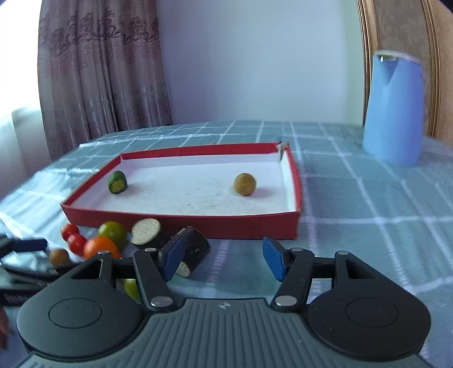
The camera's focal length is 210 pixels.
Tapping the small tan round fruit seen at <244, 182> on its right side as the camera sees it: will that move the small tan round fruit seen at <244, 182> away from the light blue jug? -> yes
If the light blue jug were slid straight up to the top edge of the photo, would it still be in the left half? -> no
